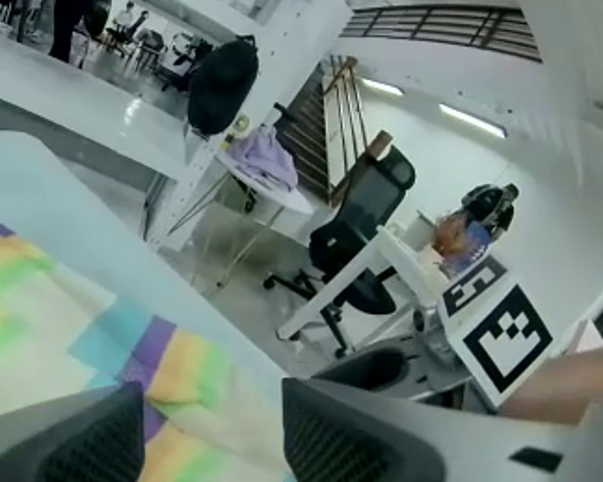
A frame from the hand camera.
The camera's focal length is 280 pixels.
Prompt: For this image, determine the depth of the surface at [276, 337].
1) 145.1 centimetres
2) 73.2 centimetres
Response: 1

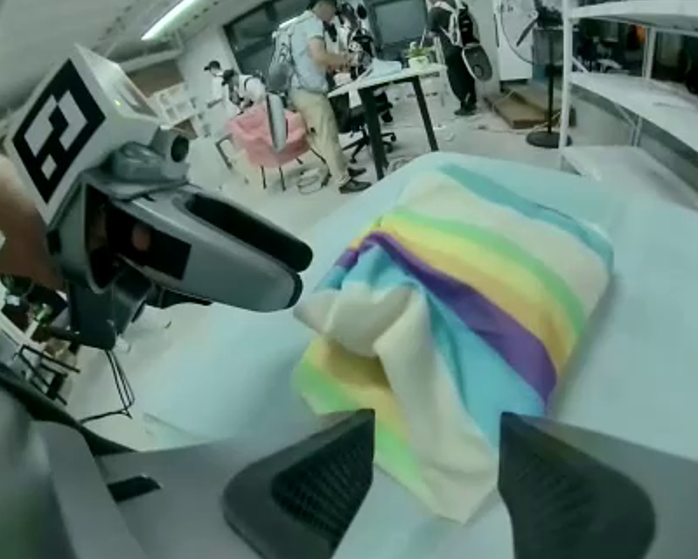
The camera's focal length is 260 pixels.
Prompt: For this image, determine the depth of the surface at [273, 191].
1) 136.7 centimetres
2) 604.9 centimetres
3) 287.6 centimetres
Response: 3

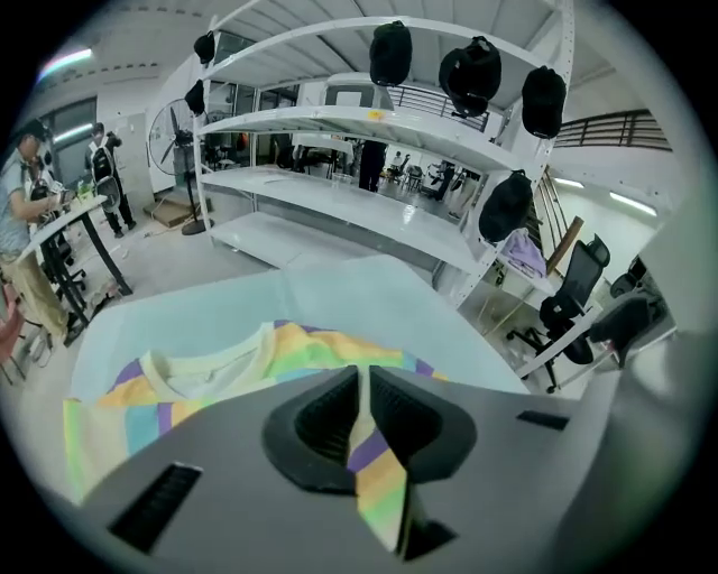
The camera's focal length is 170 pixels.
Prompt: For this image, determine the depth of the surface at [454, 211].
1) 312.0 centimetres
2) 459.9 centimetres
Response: 1

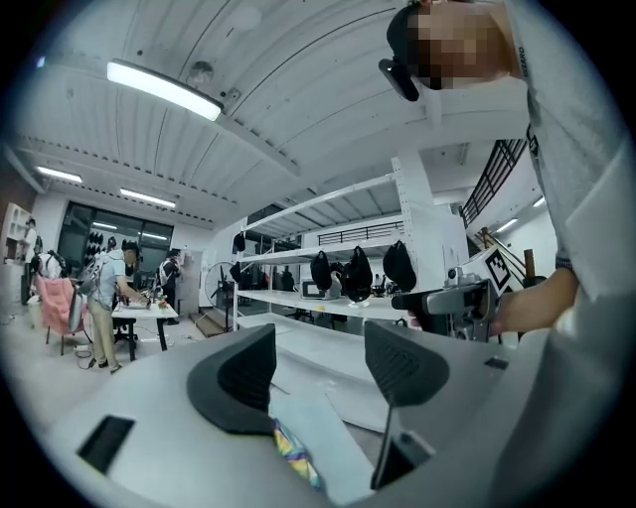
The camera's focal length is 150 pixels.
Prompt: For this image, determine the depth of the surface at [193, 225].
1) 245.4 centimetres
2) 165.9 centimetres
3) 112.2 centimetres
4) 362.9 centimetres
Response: 4

